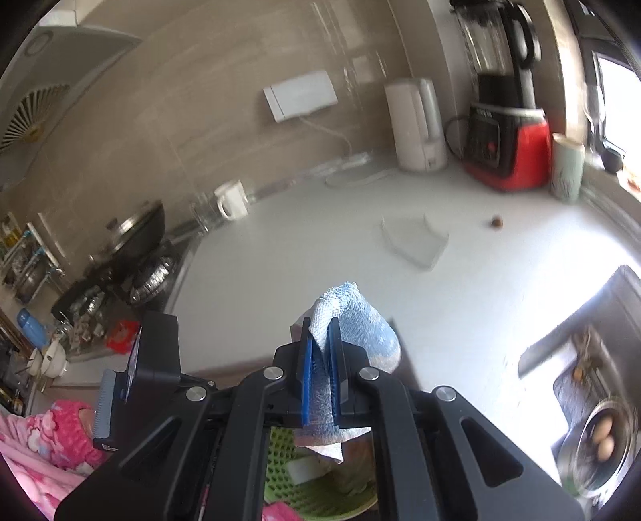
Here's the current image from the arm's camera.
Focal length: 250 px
When the point at (495, 281) and the point at (253, 293) are compared by distance to the camera, the closer is the point at (495, 281).
The estimated distance from the point at (253, 293) to the point at (495, 281) is 39.9 centimetres.
Out of the point at (345, 404) and the point at (432, 129), the one further from the camera is the point at (432, 129).
